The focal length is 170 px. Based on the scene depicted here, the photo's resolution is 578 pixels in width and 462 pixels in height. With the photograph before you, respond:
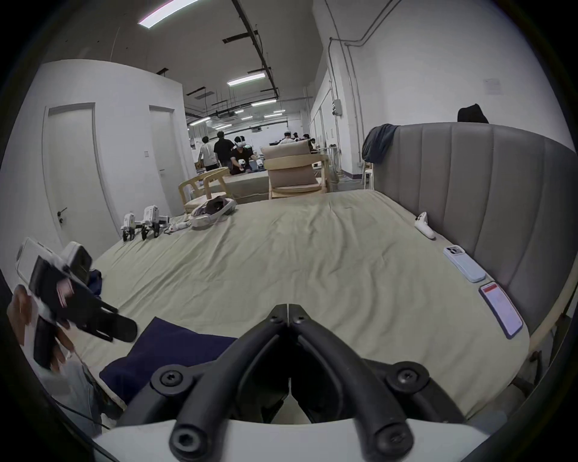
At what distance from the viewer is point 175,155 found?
2.787 metres

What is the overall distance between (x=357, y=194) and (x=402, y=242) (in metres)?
0.557

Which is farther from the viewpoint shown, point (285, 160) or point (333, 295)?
point (285, 160)

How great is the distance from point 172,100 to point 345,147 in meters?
4.075

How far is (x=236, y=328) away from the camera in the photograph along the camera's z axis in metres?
0.291

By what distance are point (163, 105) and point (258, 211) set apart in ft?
11.568

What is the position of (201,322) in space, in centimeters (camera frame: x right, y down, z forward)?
(-18.7, 19.5, 30.3)

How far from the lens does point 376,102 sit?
2566 mm

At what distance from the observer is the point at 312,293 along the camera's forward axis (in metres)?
0.352

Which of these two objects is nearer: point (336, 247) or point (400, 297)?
point (400, 297)

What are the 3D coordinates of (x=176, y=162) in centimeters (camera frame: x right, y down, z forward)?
(-231.9, -142.0, 284.6)

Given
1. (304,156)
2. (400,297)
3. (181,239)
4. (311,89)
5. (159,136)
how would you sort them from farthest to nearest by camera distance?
(311,89)
(159,136)
(304,156)
(181,239)
(400,297)

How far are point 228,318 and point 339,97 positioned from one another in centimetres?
435.5

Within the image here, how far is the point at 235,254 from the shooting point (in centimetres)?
52.8

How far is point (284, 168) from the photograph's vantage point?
4.344 feet

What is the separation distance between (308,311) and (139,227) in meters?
1.452

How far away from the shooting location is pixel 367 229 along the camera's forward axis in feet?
1.829

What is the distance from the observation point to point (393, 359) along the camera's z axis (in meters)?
0.185

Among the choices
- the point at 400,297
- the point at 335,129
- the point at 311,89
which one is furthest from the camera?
the point at 311,89

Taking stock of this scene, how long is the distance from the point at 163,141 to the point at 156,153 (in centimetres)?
35.2

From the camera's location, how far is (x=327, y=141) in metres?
5.344

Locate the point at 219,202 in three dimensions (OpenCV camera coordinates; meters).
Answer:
(-0.406, -0.168, 0.932)
